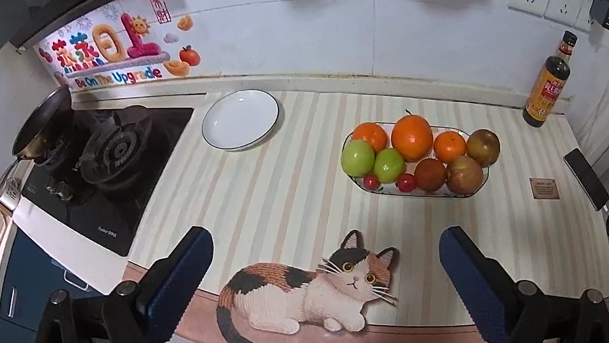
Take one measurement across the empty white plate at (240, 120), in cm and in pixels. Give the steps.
Physical span ≈ 17.6 cm
Edge pixels: (209, 144), (272, 95)
Apparent span = √((272 − 209)² + (144 − 95)²) = 80 px
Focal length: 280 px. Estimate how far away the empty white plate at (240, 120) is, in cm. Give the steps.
Depth = focal length × physical span / apparent span = 280 × 17.6 / 80 = 61.6 cm
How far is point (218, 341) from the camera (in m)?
0.33
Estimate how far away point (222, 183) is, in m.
0.51
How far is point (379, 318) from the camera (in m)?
0.35
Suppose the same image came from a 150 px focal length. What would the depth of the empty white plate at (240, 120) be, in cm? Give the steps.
Depth = focal length × physical span / apparent span = 150 × 17.6 / 80 = 33.0 cm
